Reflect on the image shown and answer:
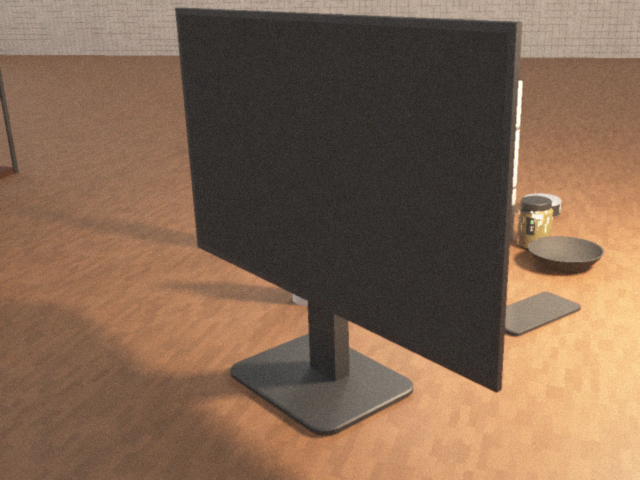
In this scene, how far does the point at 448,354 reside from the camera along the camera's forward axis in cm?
81.8

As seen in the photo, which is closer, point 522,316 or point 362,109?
point 362,109

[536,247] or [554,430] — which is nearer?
[554,430]

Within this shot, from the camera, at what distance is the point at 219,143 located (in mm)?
1080

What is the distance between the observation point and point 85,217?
1.763m

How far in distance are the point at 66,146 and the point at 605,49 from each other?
298.3 centimetres

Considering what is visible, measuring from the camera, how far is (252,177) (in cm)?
103.5

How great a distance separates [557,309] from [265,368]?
1.582 ft

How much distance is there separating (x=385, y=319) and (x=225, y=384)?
0.907 feet

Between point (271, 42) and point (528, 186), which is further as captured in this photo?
point (528, 186)

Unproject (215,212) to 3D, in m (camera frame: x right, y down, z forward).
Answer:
(-0.157, -0.041, 1.138)

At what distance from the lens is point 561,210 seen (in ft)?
5.564

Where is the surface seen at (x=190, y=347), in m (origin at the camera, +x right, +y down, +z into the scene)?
(-0.195, 0.162, 1.143)

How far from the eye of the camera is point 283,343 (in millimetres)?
1124

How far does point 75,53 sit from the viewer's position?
5185 millimetres

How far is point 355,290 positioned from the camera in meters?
0.918

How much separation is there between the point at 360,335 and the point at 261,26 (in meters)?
0.487
